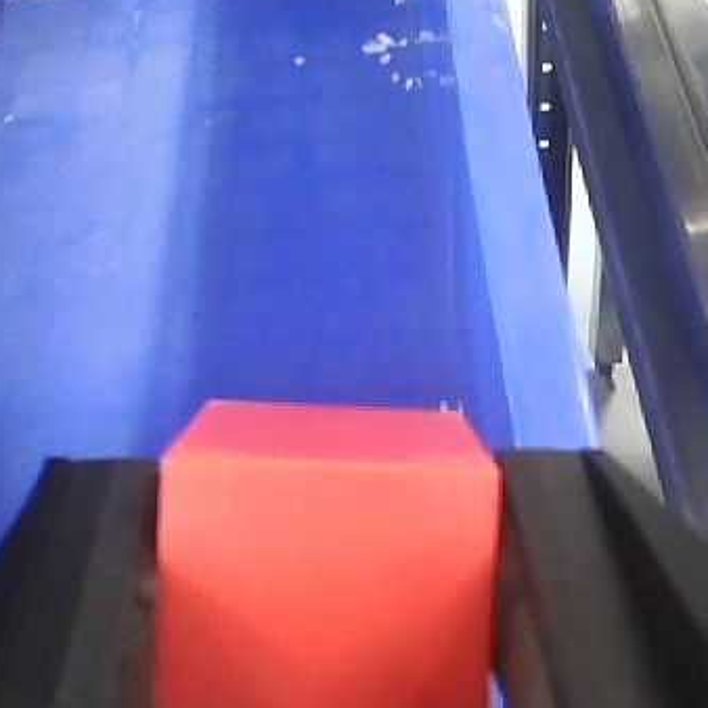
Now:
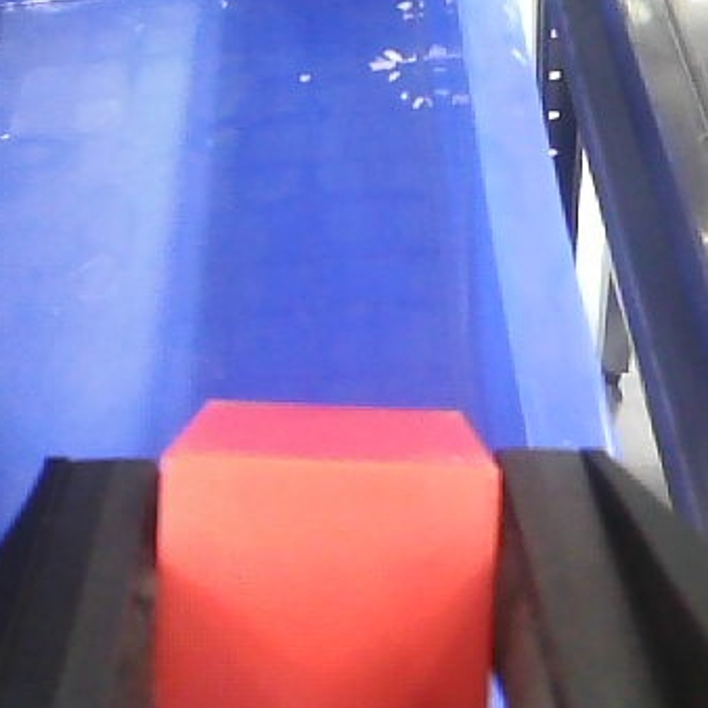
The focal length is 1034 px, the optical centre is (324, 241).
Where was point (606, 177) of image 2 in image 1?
[593, 161]
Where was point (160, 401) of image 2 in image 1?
[159, 367]
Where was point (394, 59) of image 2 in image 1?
[386, 42]
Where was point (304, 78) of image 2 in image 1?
[299, 61]
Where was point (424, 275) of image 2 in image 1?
[414, 247]
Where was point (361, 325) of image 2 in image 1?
[353, 295]
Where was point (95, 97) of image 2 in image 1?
[95, 80]
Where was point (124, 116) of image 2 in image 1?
[124, 98]
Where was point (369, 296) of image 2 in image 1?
[361, 267]
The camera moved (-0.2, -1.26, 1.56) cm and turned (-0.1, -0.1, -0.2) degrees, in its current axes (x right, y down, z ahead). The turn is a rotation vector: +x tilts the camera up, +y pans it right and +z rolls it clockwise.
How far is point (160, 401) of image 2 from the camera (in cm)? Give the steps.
Same point in image 1: (159, 367)
Lens distortion: small
With the camera's turn undone = (159, 367) rotated by (0.1, 0.1, 0.2) degrees = (160, 365)
Parallax in y = 365 - 401 = -36 px
Pixels from centre = 365 - 241 = 124 px
Depth = (focal length * move down - pixels from centre * move ahead) / parallax = (1034 * (-1.26) - 124 * 1.56) / (-36) = (-1302.84 - 193.44) / (-36) = -1496.28 / (-36) = 41.6 cm
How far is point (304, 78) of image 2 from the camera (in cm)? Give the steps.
Same point in image 1: (299, 61)
Lens distortion: small
With the camera's turn undone = (299, 61) rotated by (0.1, 0.1, 0.2) degrees = (301, 59)
Parallax in y = 59 - 78 = -19 px
Pixels from centre = 59 - 241 = -182 px
Depth = (focal length * move down - pixels from centre * move ahead) / parallax = (1034 * (-1.26) - (-182) * 1.56) / (-19) = (-1302.84 - (-283.92)) / (-19) = -1018.92 / (-19) = 53.6 cm
